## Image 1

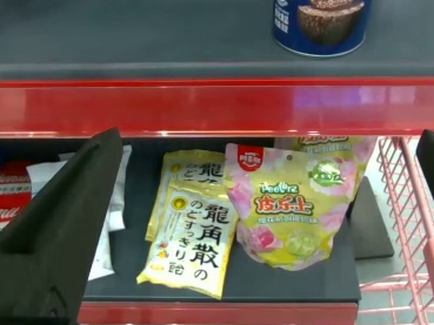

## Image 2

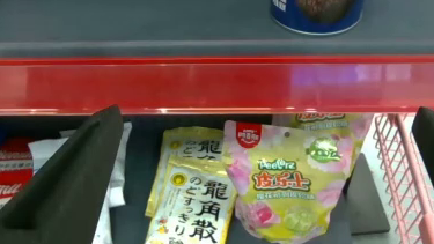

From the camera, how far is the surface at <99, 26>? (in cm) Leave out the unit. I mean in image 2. 28.2
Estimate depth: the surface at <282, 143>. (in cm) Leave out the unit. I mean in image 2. 50.0
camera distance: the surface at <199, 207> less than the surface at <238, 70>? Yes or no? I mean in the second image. no
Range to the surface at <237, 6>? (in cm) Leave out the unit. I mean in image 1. 30.8
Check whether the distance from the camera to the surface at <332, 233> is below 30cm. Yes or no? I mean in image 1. no
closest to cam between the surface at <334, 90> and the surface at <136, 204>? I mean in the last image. surface at <334, 90>
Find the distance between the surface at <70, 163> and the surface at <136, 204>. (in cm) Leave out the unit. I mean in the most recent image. 58.2
